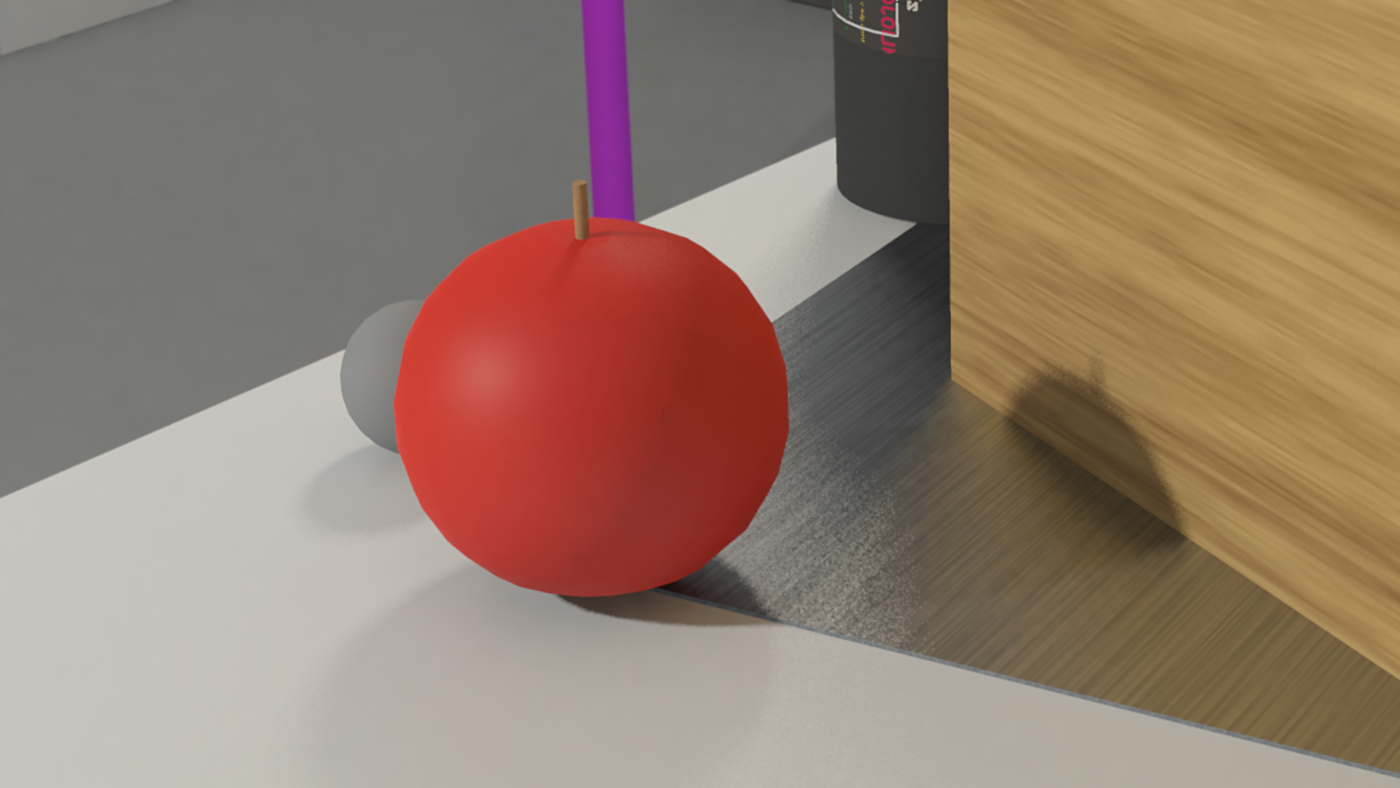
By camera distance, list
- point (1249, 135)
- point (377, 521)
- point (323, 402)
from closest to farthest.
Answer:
1. point (1249, 135)
2. point (377, 521)
3. point (323, 402)

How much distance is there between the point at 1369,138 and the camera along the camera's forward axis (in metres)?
0.524

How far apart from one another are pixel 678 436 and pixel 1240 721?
105 mm

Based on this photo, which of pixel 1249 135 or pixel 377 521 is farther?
pixel 377 521

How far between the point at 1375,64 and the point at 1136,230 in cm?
8.4

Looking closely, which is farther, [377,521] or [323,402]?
[323,402]

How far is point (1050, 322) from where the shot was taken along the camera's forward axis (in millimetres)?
630

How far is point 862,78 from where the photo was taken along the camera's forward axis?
2.462 ft

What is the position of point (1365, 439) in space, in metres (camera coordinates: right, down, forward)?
(0.111, 0.008, 0.543)

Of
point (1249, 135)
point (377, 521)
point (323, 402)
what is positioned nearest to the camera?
point (1249, 135)

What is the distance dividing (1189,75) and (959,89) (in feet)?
0.270

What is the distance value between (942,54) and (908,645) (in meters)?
0.208

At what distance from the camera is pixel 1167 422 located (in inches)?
23.57

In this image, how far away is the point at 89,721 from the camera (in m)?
0.556

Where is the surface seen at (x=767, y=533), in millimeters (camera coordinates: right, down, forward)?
(13, 26, 609)

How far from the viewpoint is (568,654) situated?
0.571 metres

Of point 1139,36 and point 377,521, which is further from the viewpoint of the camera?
point 377,521

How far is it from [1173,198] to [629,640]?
12.4 centimetres

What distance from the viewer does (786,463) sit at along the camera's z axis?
2.091 ft

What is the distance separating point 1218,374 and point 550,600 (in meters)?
0.126

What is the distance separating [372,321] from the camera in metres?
0.639

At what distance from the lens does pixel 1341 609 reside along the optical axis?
1.839ft

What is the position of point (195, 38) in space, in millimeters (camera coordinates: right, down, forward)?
(-522, -368, 3383)
